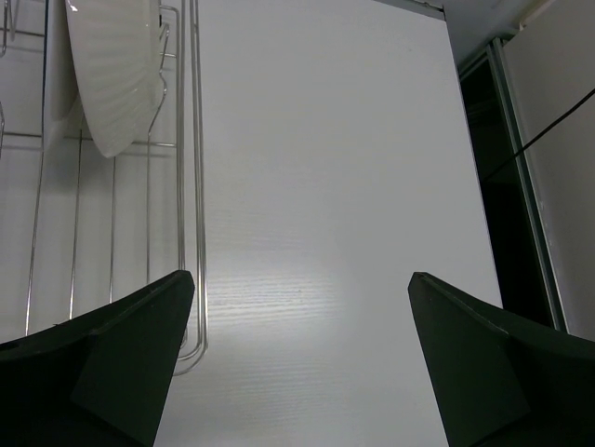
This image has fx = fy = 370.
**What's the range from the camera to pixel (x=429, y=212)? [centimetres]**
49.1 centimetres

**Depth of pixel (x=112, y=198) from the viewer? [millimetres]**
356 millimetres

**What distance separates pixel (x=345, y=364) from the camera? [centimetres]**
39.5 centimetres

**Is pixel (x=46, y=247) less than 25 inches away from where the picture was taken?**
Yes

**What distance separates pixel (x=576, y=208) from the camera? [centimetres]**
60.5 centimetres

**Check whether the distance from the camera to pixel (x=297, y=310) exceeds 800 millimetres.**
No

